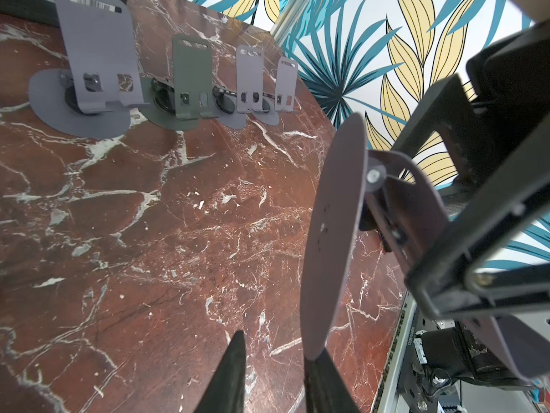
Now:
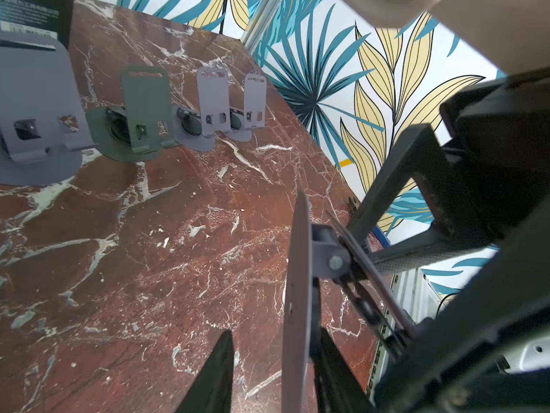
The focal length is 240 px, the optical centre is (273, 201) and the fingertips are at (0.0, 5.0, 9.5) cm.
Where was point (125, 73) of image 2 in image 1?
[175, 42]
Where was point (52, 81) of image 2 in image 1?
[117, 41]
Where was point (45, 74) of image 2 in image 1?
[112, 33]
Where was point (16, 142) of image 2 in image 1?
[83, 92]
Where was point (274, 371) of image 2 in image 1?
[296, 336]
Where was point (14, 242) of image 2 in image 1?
[74, 183]
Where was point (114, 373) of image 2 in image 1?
[155, 310]
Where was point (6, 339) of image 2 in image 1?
[68, 264]
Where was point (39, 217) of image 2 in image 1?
[95, 166]
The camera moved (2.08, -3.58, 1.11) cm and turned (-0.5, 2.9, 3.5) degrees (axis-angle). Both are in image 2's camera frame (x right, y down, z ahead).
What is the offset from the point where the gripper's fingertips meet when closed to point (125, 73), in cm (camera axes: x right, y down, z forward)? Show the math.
Match in image 1: (175, 42)
Lens distortion: small, but non-square pixels can throw off triangulation
Depth by eye ~ 23.3 cm
Right of the camera ~ -14.5 cm
Down from the camera ~ -11.7 cm
Offset = (right, down, depth) - fingertips = (-14.5, -11.7, 23.3) - (0.0, 5.0, 9.5) = (-14.5, -16.7, 13.8) cm
Would the fingertips close on that exact spot? no
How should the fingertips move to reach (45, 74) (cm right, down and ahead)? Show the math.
Match in image 1: (112, 33)
Lens distortion: small, but non-square pixels can throw off triangulation
Depth by eye ~ 18.9 cm
Right of the camera ~ -18.0 cm
Down from the camera ~ -9.4 cm
Offset = (right, down, depth) - fingertips = (-18.0, -9.4, 18.9) - (0.0, 5.0, 9.5) = (-18.0, -14.4, 9.4) cm
Would the fingertips close on that exact spot? no
